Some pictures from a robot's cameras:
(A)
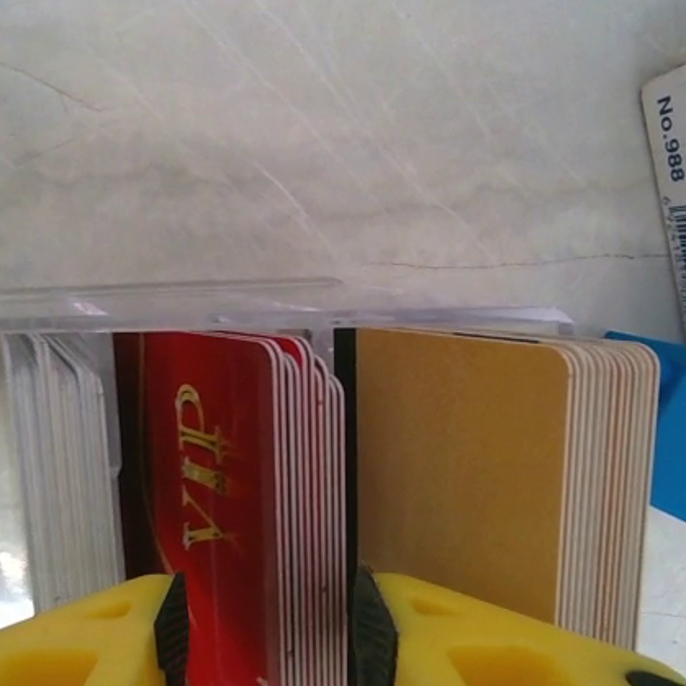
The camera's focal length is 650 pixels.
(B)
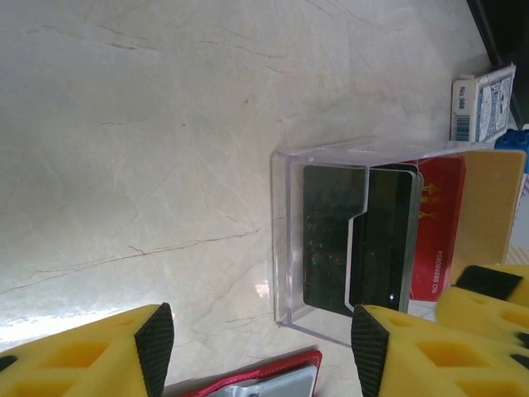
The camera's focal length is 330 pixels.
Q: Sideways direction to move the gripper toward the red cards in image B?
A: Right
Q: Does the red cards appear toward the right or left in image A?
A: Left
